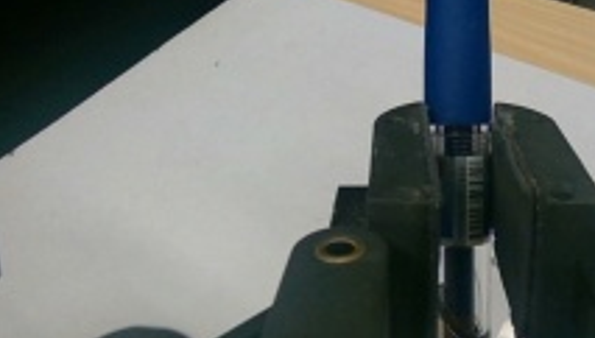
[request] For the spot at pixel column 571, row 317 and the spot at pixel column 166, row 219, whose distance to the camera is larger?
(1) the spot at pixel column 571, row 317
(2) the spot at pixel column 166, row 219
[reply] (2)
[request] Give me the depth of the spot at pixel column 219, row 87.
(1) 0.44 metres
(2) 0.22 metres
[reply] (1)
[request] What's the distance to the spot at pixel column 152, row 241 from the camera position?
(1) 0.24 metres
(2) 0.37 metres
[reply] (2)
